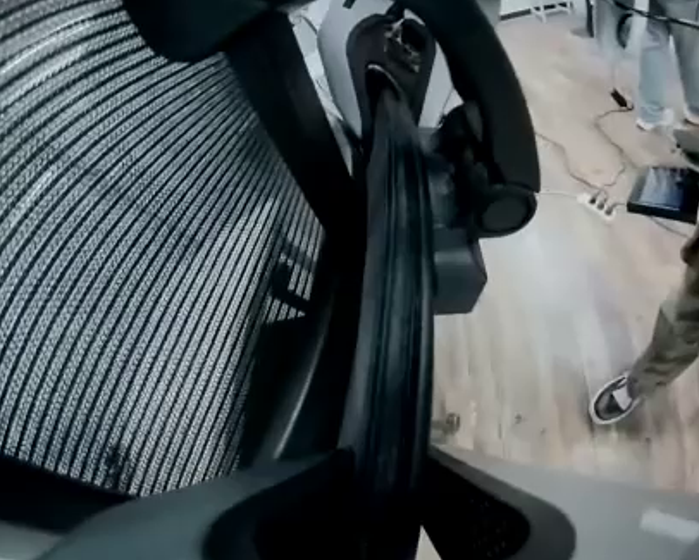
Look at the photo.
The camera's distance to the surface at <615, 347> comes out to 61.2 cm.
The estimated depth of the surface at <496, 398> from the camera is 78.1 cm.
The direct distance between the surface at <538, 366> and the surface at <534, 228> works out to 63.3 cm.
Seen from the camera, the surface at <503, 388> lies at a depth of 78.6 cm.
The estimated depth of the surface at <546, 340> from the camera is 77.7 cm.
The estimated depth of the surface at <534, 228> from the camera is 101.5 cm.
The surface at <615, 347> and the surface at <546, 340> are 25.8 cm apart.
